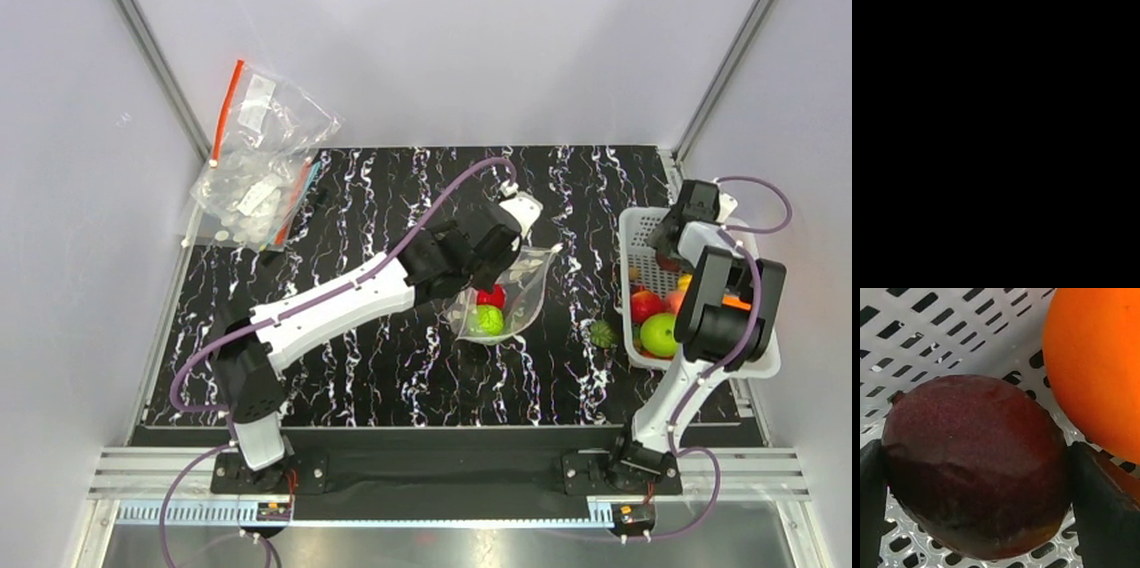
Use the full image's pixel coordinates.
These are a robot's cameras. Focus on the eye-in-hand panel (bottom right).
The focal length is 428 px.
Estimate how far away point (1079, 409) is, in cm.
13.1
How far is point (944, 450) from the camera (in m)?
0.122
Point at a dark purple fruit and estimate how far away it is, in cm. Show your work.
Pixel: (975, 447)
Edge pixels: (884, 467), (1068, 467)
Span in pixels = 1068 - 884 = 184 px
True span ≈ 5.7 cm
Depth = focal length × true span / span in pixels = 428 × 5.7 / 184 = 13.3 cm
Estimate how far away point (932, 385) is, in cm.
13.5
